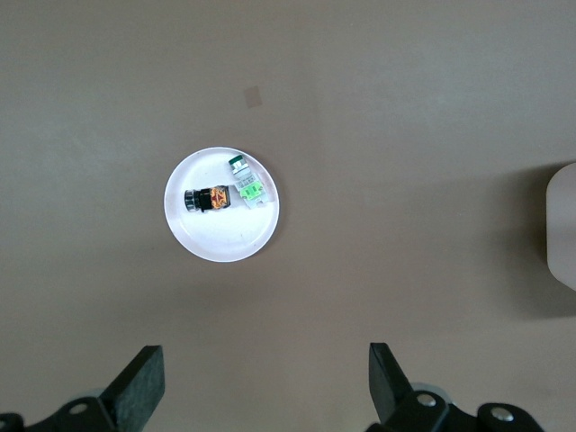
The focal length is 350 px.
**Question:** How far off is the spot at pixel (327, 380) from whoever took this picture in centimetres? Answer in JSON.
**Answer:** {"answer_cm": 61.8}

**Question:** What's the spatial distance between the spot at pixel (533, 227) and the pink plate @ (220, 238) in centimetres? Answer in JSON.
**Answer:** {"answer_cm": 51.0}

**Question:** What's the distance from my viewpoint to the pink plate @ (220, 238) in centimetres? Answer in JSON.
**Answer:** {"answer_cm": 58.2}

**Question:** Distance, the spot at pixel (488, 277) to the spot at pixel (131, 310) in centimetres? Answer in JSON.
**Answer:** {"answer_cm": 61.3}

